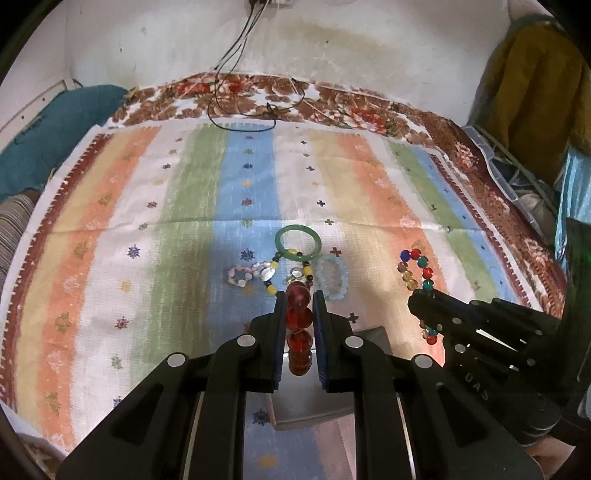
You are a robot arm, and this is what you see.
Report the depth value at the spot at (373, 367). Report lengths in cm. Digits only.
6.3
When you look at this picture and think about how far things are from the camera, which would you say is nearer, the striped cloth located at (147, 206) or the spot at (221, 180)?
striped cloth located at (147, 206)
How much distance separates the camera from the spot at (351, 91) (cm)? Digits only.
79.1
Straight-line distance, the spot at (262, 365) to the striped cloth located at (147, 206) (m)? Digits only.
0.406
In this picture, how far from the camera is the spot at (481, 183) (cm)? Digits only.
74.1
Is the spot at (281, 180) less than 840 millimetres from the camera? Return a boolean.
True
